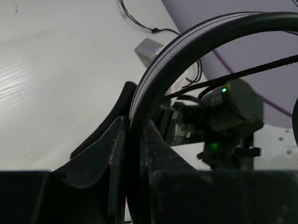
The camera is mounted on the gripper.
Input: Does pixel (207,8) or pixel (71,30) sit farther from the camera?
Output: pixel (207,8)
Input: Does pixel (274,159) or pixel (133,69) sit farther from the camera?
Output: pixel (133,69)
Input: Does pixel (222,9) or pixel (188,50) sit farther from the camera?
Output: pixel (222,9)
